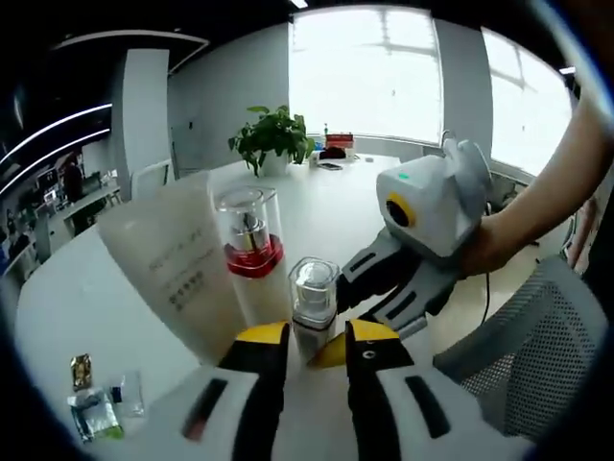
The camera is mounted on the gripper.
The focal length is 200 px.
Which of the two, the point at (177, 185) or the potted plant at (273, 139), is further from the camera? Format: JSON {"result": "potted plant at (273, 139)"}
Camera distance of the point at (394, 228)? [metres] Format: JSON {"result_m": 0.16}
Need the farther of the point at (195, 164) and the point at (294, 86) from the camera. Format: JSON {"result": "point at (195, 164)"}
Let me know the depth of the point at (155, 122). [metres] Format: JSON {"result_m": 1.83}
